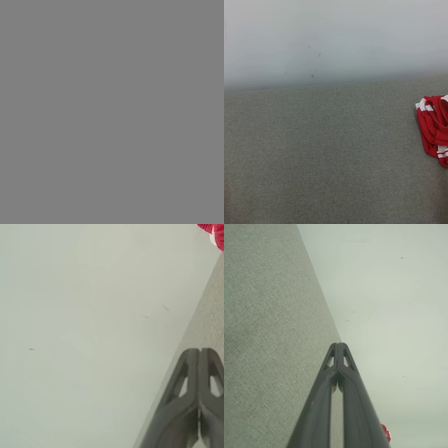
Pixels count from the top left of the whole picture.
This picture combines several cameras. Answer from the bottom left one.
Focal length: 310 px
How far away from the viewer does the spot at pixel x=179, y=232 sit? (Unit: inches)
Its depth is about 21.0 inches.

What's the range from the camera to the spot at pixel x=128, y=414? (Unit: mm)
Maybe 797 millimetres.

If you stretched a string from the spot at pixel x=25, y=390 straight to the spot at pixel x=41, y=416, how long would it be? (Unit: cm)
Approximately 8.7 centimetres.

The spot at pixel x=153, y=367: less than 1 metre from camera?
Yep.

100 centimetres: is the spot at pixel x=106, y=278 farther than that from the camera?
Nope.

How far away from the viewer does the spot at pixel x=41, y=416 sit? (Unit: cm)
It's 82.5 centimetres away.

